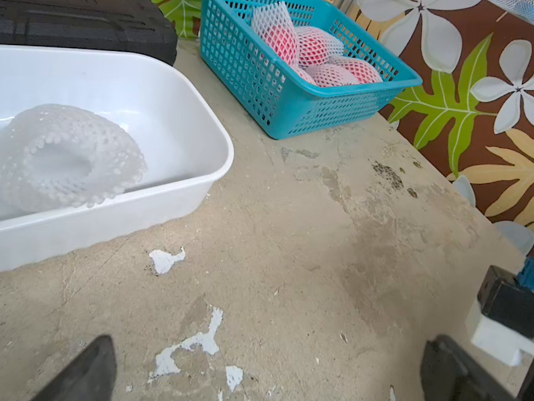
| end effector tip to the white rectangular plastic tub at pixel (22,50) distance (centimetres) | 30.9 |
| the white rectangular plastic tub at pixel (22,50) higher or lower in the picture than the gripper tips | higher |
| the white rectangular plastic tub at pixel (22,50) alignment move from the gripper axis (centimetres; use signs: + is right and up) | -20.2, 2.6 |
